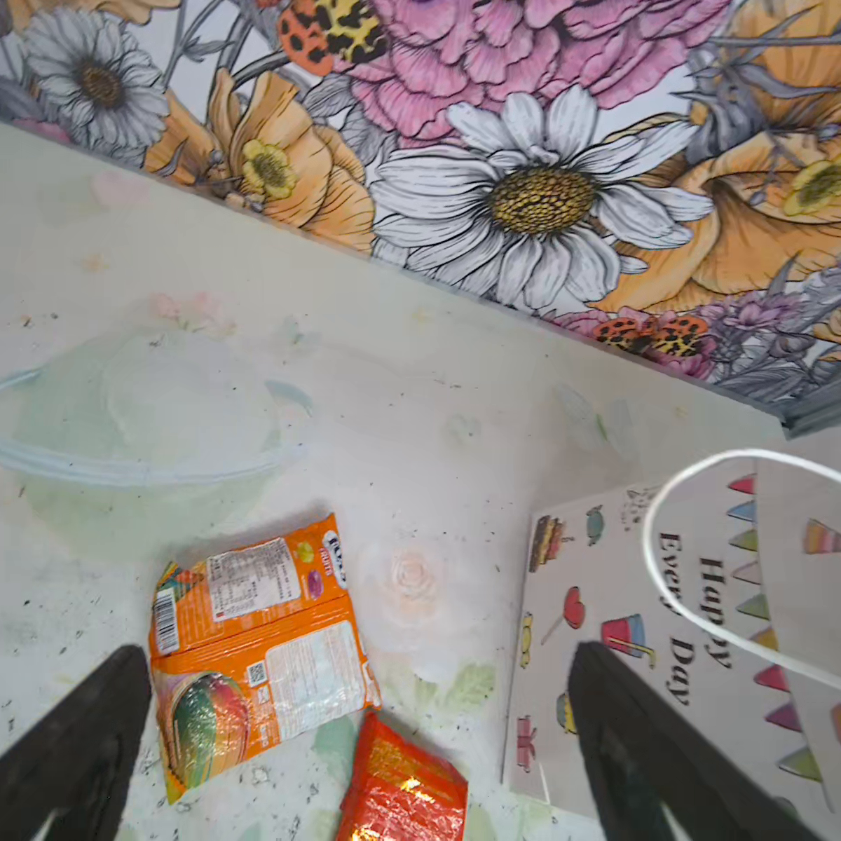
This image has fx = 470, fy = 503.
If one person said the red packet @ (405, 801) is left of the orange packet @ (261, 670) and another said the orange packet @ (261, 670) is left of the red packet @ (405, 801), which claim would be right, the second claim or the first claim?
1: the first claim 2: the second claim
2
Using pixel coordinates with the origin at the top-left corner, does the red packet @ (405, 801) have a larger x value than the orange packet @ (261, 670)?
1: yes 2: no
1
